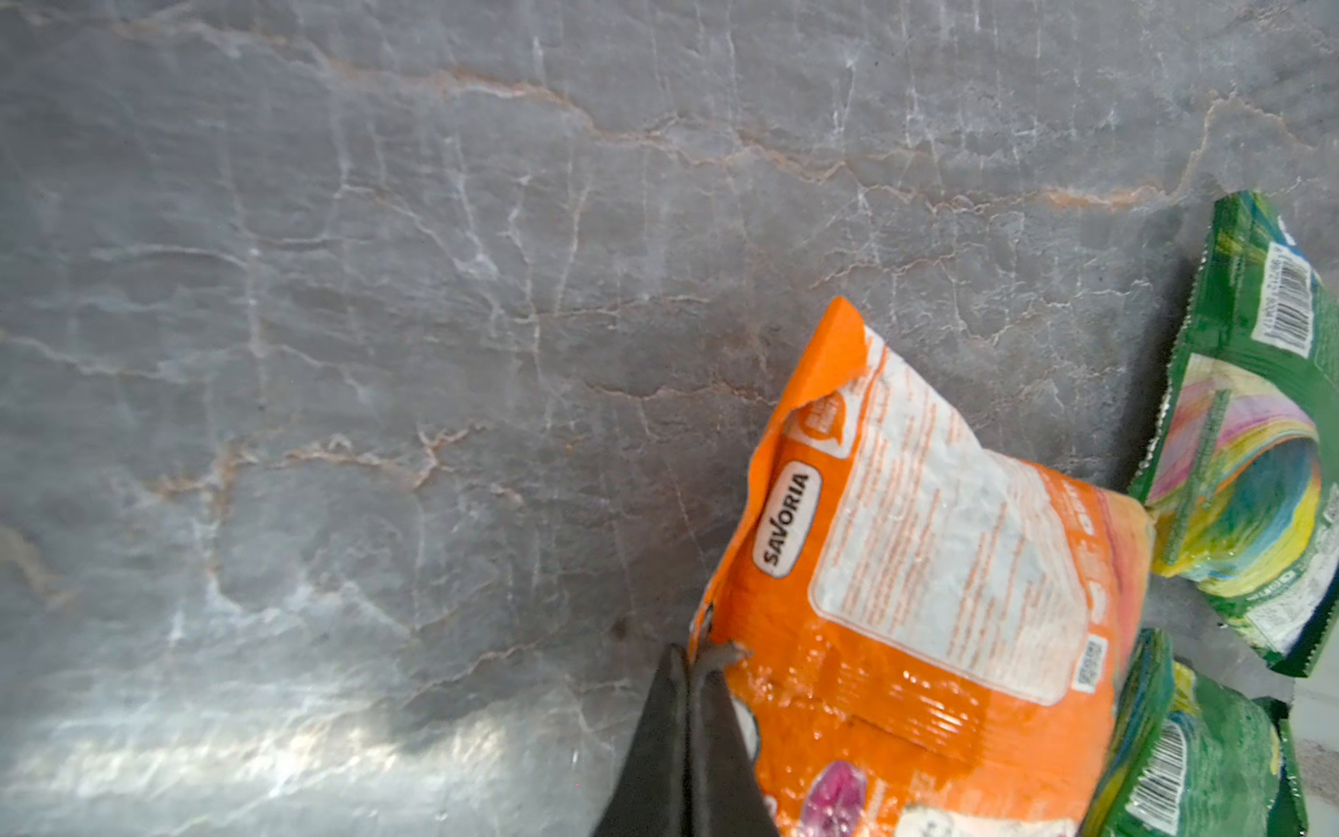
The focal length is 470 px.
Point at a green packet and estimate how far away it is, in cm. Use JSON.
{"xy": [1234, 486], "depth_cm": 15.2}
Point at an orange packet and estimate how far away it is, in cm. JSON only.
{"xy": [927, 585], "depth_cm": 8.9}
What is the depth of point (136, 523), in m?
0.076
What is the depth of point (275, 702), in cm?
8.5
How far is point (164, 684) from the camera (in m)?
0.079
